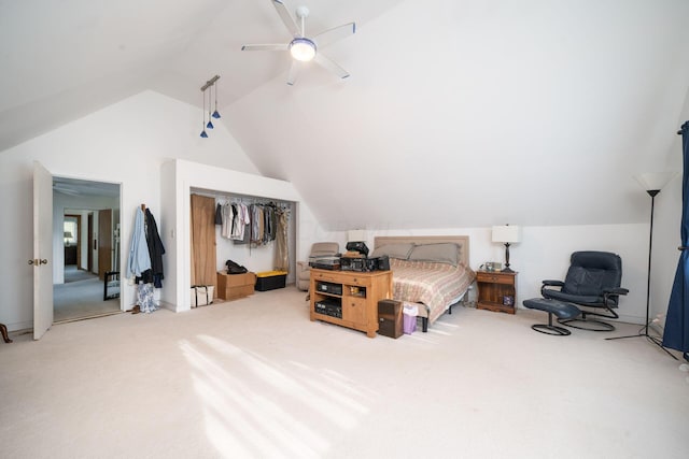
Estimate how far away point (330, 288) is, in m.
3.599
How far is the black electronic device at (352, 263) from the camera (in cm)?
342.8
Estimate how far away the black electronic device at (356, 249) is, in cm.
370.7
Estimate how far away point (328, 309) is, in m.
3.592
